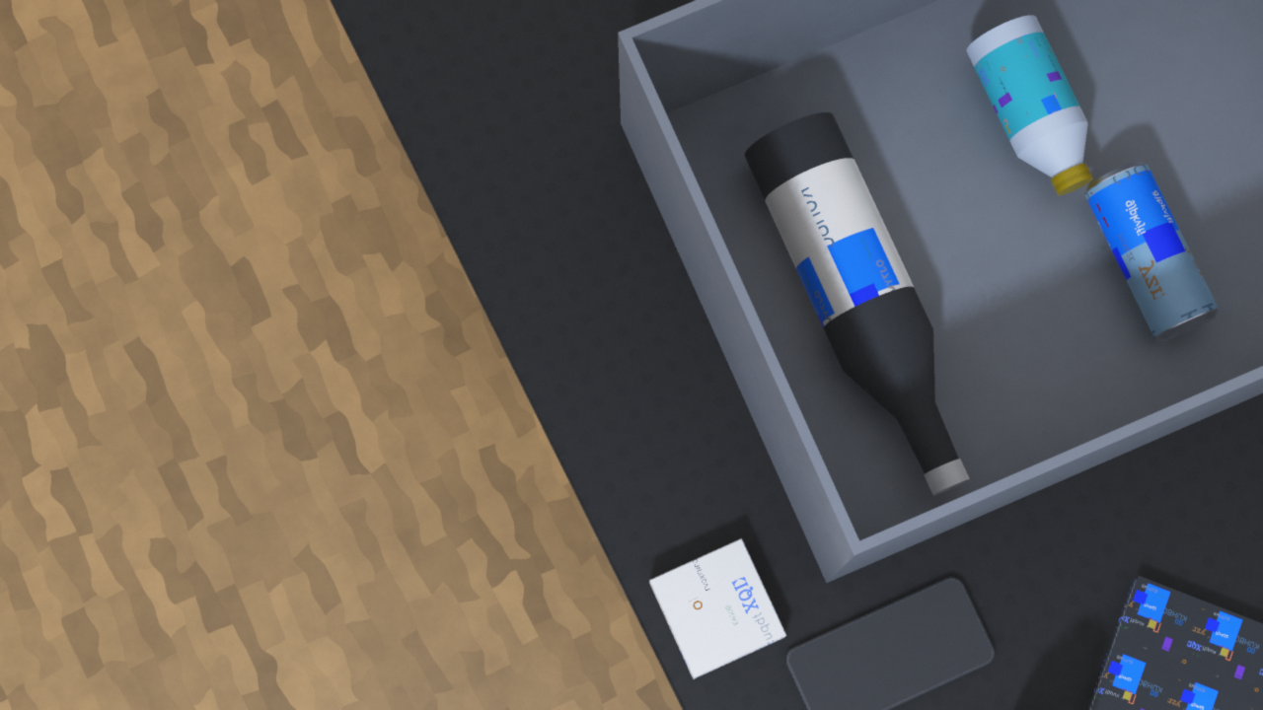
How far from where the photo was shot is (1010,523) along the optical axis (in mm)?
1672

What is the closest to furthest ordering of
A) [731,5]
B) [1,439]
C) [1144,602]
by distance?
[731,5], [1144,602], [1,439]

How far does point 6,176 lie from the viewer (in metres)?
2.466

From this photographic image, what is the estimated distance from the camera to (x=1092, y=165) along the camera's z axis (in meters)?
1.722

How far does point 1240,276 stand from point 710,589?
19.23 inches

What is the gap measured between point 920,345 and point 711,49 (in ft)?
0.891

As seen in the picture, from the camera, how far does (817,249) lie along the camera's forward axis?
1.639 meters

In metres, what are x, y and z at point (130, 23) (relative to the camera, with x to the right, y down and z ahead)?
(-0.579, -0.384, 2.500)

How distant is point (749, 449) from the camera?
168.3 centimetres

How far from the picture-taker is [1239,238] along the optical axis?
1710 mm

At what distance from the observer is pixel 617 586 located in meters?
2.375

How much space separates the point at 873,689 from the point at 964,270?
1.104ft

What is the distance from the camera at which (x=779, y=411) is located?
4.978 ft

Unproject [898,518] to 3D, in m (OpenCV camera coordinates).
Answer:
(0.206, 0.126, 1.670)

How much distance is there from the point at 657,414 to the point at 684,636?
0.178 metres

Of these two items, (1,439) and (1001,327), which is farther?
(1,439)
